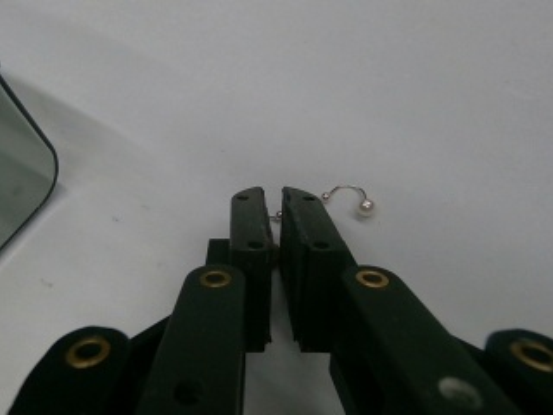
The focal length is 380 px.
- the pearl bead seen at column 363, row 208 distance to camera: 0.119 m
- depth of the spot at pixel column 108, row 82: 0.144 m
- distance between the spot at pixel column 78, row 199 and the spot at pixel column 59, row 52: 0.077 m
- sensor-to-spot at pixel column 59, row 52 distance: 0.152 m
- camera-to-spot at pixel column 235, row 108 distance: 0.139 m
